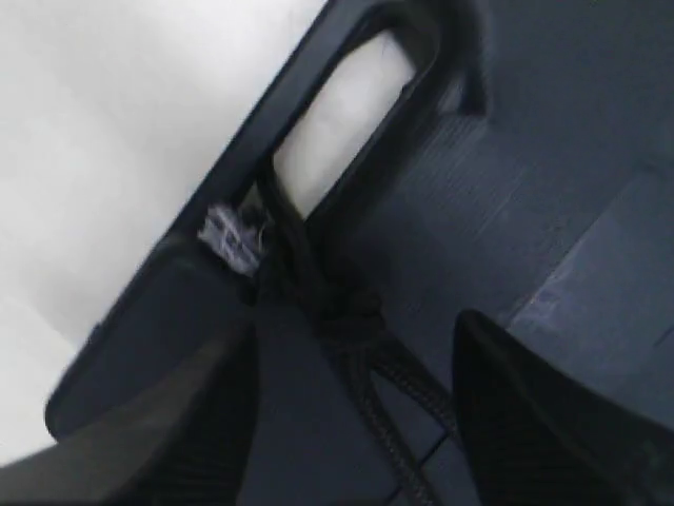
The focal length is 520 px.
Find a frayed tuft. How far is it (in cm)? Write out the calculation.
Pixel: (226, 235)
Edge pixels: (205, 216), (260, 263)
Size in the image = sqrt((260 - 205)^2 + (263 - 216)^2) = 72 px
Real size ≈ 2.2 cm
Distance = focal length * real size / size in the image = 520 * 2.2 / 72 = 15.9 cm
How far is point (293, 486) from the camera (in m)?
0.174
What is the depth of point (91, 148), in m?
0.204
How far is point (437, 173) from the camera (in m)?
0.158
